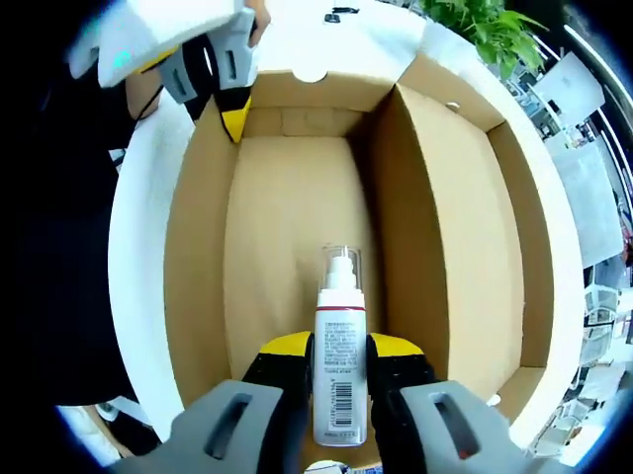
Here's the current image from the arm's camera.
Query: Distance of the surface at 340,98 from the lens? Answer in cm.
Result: ~16.0 centimeters.
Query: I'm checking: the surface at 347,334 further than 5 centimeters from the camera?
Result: Yes.
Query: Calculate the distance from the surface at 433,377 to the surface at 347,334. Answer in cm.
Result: ~4.9 centimeters.
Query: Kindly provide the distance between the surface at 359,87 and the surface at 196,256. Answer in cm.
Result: ~19.0 centimeters.
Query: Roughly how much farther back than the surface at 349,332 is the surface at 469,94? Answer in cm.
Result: ~4.0 centimeters.
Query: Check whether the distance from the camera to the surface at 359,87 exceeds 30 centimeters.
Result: No.
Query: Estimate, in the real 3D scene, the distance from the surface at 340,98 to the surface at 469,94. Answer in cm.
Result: ~13.7 centimeters.
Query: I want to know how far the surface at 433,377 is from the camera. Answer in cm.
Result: ~6.0 centimeters.
